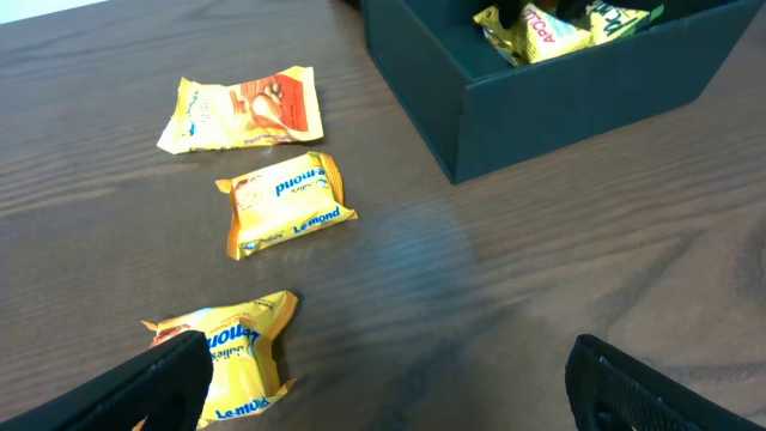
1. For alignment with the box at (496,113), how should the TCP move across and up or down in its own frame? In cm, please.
right 6.3 and up 2.8
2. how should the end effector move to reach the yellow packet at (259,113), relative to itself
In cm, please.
left 9.1, up 1.6 and forward 21.4
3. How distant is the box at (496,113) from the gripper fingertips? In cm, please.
16.7
